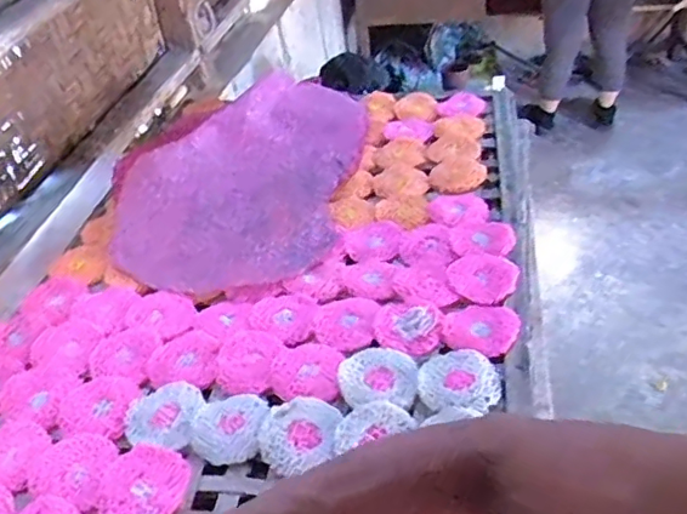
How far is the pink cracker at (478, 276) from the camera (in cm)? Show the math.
Edges: (445, 273), (519, 273)
Actual size ≈ 8.3 cm
Apparent size = 519 - 445 = 74 px
Focal length ≈ 680 px
Depth = focal length · actual size / apparent size = 680 · 8.3 / 74 = 76.3 cm
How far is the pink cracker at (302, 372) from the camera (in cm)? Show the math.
Edges: (270, 371), (337, 371)
Actual size ≈ 6.7 cm
Apparent size = 337 - 270 = 67 px
Depth = focal length · actual size / apparent size = 680 · 6.7 / 67 = 68.0 cm
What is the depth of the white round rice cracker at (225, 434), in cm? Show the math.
Edges: (191, 425), (261, 425)
Actual size ≈ 6.5 cm
Apparent size = 261 - 191 = 70 px
Depth = focal length · actual size / apparent size = 680 · 6.5 / 70 = 63.1 cm
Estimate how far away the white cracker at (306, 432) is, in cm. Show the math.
Edges: (258, 436), (334, 436)
Actual size ≈ 6.9 cm
Apparent size = 334 - 258 = 76 px
Depth = focal length · actual size / apparent size = 680 · 6.9 / 76 = 61.7 cm
